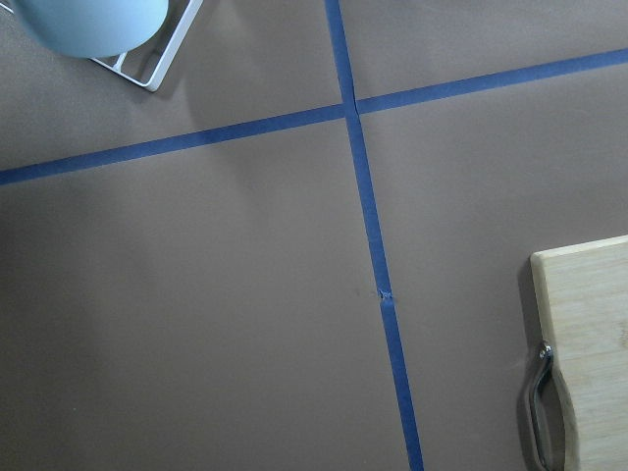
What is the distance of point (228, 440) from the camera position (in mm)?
325

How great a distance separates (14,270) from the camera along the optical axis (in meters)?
0.321

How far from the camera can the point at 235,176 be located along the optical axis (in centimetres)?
31.5

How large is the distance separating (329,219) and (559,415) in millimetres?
212

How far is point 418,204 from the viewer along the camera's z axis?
0.314m

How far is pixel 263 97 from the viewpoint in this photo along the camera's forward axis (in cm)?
31.3

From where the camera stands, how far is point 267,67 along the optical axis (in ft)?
1.022

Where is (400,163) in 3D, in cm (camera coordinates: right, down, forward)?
(5.9, -5.1, 31.3)

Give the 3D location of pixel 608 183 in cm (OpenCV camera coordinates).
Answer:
(20.1, -3.7, 31.1)

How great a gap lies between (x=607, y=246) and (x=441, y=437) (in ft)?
0.562

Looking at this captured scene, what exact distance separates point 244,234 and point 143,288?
81 mm

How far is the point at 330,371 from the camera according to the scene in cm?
32.1

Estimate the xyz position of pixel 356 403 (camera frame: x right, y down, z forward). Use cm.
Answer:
(3.0, 11.7, 32.2)

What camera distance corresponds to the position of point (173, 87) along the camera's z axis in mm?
313

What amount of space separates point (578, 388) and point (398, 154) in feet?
0.647

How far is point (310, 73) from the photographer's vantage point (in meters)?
0.311

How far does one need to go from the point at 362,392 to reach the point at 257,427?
0.078 m
